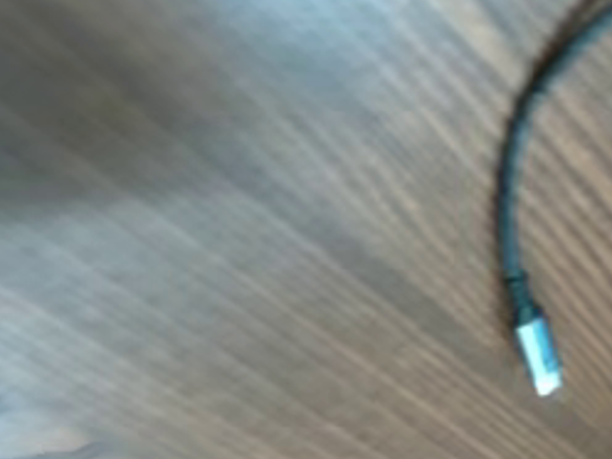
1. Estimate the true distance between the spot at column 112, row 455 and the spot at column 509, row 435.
Best guess: 13.5 centimetres.
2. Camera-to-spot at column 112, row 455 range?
I'd estimate 23.4 centimetres.
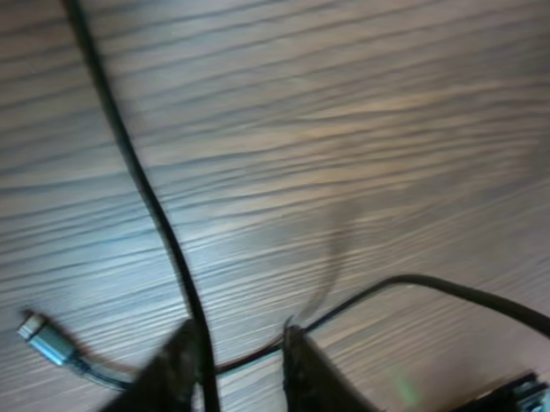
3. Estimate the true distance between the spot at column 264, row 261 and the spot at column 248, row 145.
Best guess: 6.9 centimetres.
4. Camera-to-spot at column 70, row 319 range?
I'd estimate 17.3 centimetres.
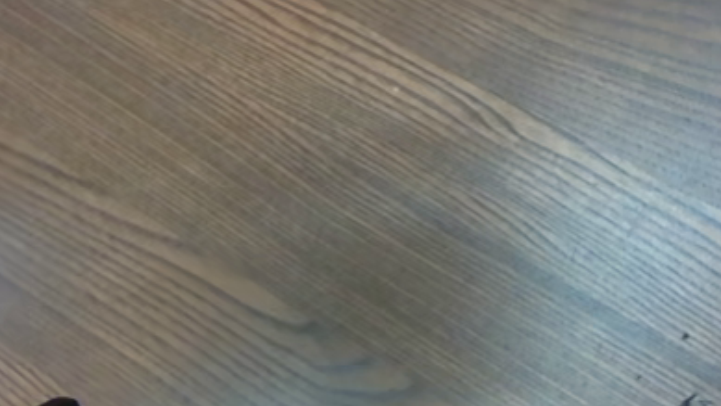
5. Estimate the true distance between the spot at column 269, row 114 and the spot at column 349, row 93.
Best guess: 4.9 centimetres.
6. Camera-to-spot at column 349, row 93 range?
I'd estimate 35.1 centimetres.
